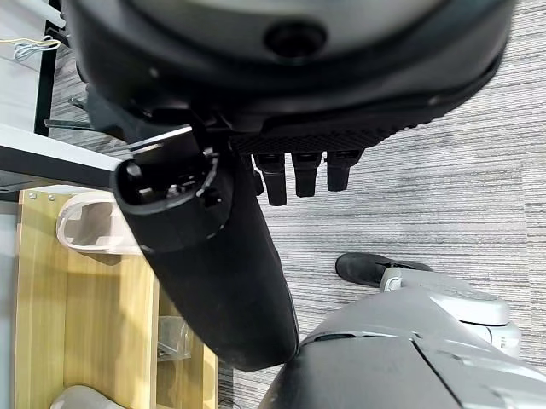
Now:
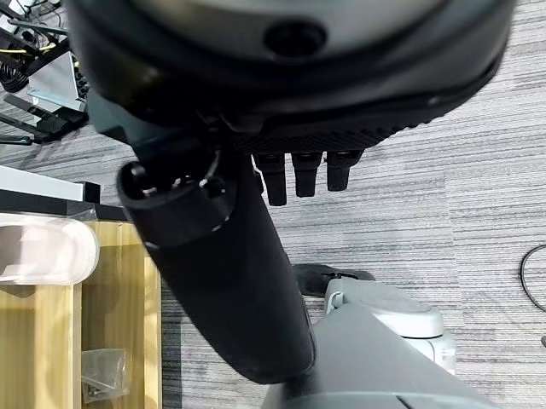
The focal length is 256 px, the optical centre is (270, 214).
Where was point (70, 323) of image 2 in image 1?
[150, 289]
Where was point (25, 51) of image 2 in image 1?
hidden
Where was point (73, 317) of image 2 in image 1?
[153, 284]
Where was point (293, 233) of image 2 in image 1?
[346, 221]
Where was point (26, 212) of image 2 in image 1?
hidden
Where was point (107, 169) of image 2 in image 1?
hidden
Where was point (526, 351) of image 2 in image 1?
out of view
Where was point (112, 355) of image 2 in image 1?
[176, 322]
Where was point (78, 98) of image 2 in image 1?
hidden
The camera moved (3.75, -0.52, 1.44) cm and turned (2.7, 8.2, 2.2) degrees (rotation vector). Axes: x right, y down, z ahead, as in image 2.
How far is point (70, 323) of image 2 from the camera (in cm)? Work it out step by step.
Same point in image 1: (150, 289)
Lens distortion: small
Without the rotation = (150, 289) rotated by (-2.7, -8.2, -2.2) degrees = (103, 315)
Parallax in x = 103 − 70 = 33 px
Pixels from centre = 103 − 270 = -167 px
Depth = (focal length × move right − pixels from centre × move ahead) ÷ parallax = (256 × 3.75 − (-167) × 1.44) ÷ 33 = (960 − (-240.48)) ÷ 33 = 1200.48 ÷ 33 = 36.4 cm
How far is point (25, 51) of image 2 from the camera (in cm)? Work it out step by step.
Same point in image 1: hidden, so can't triangulate
Estimated depth ≈ 75.5 cm
